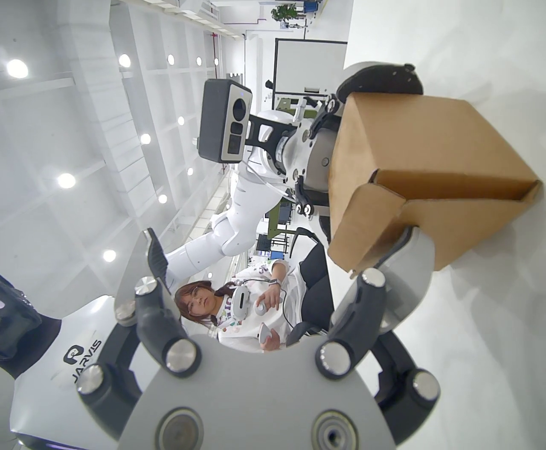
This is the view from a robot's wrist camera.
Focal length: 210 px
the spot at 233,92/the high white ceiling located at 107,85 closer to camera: the spot at 233,92
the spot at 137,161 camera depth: 15 ft
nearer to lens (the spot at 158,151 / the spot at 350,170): the spot at 350,170
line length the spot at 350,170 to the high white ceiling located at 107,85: 18 ft
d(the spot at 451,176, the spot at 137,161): 18 ft
